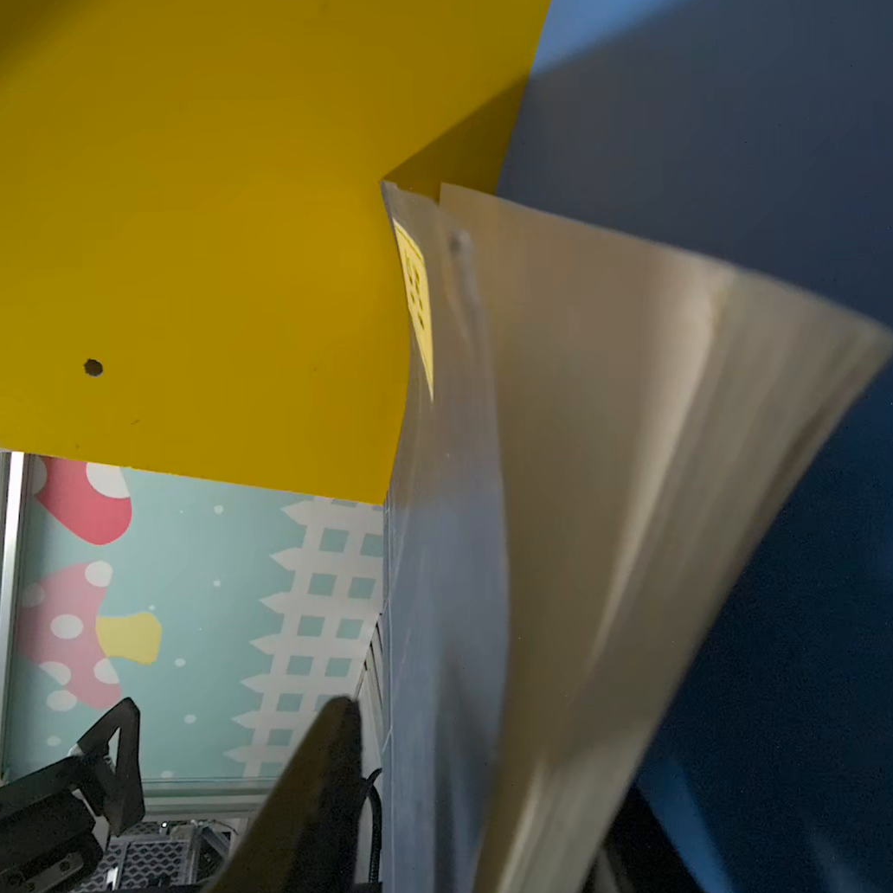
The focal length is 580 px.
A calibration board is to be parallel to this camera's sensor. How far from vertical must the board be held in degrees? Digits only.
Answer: 18
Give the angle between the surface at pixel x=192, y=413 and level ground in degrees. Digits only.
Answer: 90
